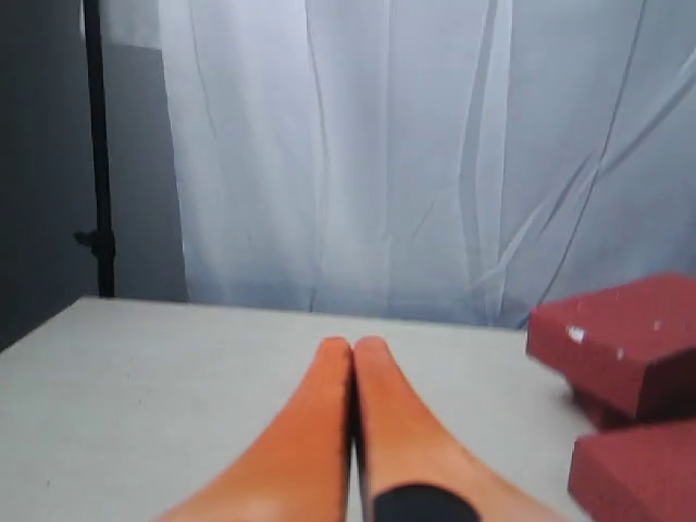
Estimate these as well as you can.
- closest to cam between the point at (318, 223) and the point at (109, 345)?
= point at (109, 345)
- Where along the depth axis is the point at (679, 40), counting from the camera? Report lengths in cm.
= 58.4
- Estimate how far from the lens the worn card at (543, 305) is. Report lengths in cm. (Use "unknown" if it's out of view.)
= unknown
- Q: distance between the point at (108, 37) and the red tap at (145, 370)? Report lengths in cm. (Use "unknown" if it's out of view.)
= unknown
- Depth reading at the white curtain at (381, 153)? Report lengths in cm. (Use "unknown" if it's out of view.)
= 66.5
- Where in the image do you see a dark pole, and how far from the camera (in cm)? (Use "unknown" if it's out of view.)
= (97, 153), 69.9 cm
